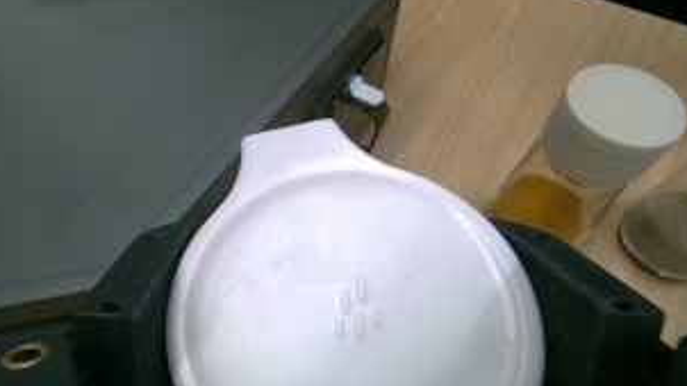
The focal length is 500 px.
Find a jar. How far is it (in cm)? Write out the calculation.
Location: (619, 116)
Edge pixels: (545, 128), (626, 182)
Size in the image = sqrt((626 - 545)^2 + (182 - 128)^2) = 97 px
Physical size: about 6.0 cm
Depth = focal length * physical size / size in the image = 500 * 6.0 / 97 = 30.9 cm
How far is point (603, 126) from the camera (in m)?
0.291
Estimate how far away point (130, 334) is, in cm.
7.8
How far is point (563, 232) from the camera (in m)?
0.361
